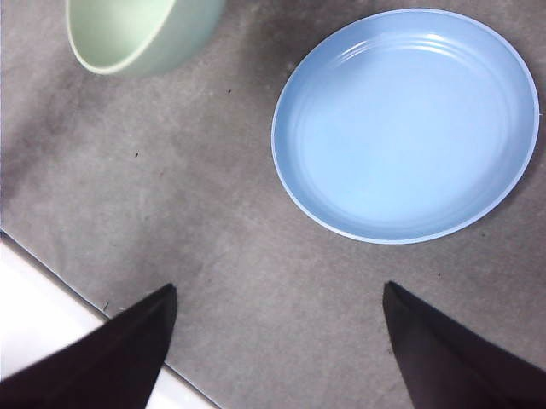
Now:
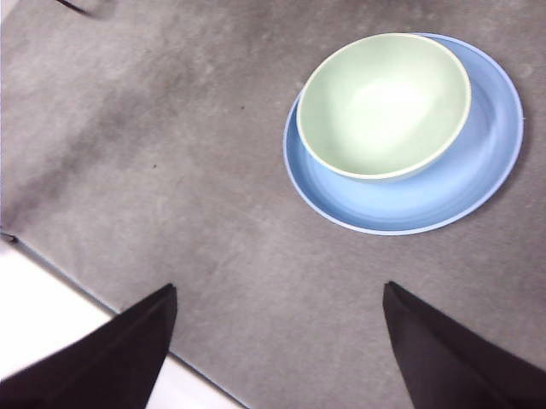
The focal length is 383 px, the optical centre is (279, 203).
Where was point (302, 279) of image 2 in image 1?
[291, 286]
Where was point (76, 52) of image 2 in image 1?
[53, 24]
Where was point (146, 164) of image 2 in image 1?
[127, 152]
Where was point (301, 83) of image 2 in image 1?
[293, 65]
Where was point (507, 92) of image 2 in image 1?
[524, 81]
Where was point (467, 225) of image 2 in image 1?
[471, 233]
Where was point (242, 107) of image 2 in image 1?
[229, 91]
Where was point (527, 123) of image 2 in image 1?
[543, 118]
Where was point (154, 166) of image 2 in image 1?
[136, 155]
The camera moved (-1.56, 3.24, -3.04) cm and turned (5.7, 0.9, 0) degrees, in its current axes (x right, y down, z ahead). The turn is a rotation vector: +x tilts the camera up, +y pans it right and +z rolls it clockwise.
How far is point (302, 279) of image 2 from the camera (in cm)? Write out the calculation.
Same point in image 1: (291, 286)
Lens distortion: small
Corrected for the turn = (291, 286) rotated by (-5.7, -0.9, 0) degrees = (285, 327)
Disparity in y = 327 - 279 = 48 px
Pixels from centre = 327 - 203 = 124 px
Depth = (focal length * move down - pixels from centre * move ahead) / disparity = (383 * 3.24 - 124 * (-3.04)) / 48 = (1240.92 - (-376.96)) / 48 = 1617.88 / 48 = 33.7 cm
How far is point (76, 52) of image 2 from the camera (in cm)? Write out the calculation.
Same point in image 1: (53, 24)
Lens distortion: small
Corrected for the turn = (53, 24) rotated by (-5.7, -0.9, 0) degrees = (54, 67)
Disparity in x = 54 - 76 = -22 px
Pixels from centre = 54 - 279 = -225 px
Depth = (focal length * move right - pixels from centre * move ahead) / disparity = (383 * (-1.56) - (-225) * (-3.04)) / (-22) = (-597.48 - 684) / (-22) = -1281.48 / (-22) = 58.2 cm
